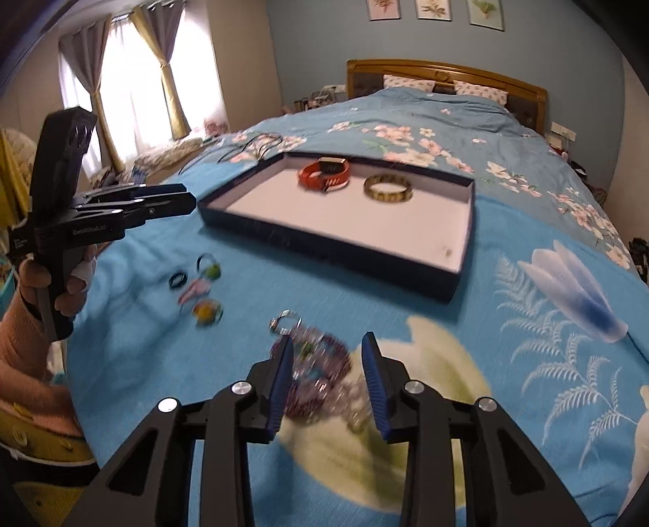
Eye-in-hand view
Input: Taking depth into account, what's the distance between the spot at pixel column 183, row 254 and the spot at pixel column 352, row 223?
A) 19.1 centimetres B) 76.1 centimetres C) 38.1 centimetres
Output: A
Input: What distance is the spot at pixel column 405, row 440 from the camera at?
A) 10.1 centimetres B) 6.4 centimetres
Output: B
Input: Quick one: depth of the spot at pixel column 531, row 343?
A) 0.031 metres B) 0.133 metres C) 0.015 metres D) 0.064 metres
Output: B
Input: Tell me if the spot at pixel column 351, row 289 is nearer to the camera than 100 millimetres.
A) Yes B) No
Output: B
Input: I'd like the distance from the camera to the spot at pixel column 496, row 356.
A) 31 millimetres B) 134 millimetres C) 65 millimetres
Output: B
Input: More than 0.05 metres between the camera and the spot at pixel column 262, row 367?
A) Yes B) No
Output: A
